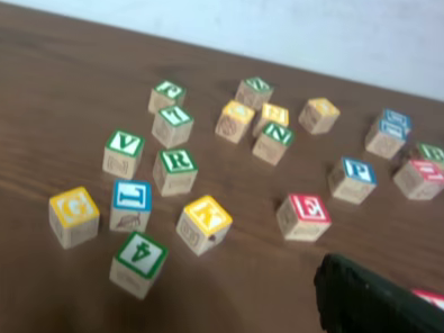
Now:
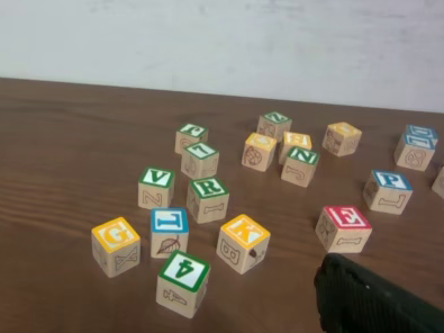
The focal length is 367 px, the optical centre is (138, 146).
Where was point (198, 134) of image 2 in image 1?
[174, 95]
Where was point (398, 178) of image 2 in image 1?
[365, 169]
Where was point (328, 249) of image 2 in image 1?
[285, 236]
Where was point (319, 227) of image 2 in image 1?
[281, 213]
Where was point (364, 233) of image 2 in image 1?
[323, 226]
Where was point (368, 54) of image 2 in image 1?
[363, 26]
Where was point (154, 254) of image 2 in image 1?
[113, 227]
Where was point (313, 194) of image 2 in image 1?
[280, 173]
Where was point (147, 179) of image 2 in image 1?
[115, 144]
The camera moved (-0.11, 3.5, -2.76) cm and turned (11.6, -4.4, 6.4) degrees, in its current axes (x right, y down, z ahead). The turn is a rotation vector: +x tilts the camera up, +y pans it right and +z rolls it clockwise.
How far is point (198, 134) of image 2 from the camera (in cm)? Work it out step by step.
In image 1: (174, 95)
Lens distortion: small
With the camera's turn undone = (174, 95) rotated by (-11.6, 4.4, -6.4) degrees = (201, 164)
Disparity in y = 164 - 134 = 30 px
Pixels from centre = 164 - 146 = 18 px
Depth = (focal length * move down - pixels from centre * move ahead) / disparity = (367 * 3.5 - 18 * (-2.76)) / 30 = (1284.5 - (-49.68)) / 30 = 1334.18 / 30 = 44.5 cm
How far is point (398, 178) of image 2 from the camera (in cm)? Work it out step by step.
In image 1: (365, 169)
Lens distortion: small
With the camera's turn undone = (365, 169) rotated by (-11.6, 4.4, -6.4) degrees = (419, 219)
Disparity in y = 219 - 178 = 41 px
Pixels from centre = 219 - 146 = 73 px
Depth = (focal length * move down - pixels from centre * move ahead) / disparity = (367 * 3.5 - 73 * (-2.76)) / 41 = (1284.5 - (-201.48)) / 41 = 1485.98 / 41 = 36.2 cm
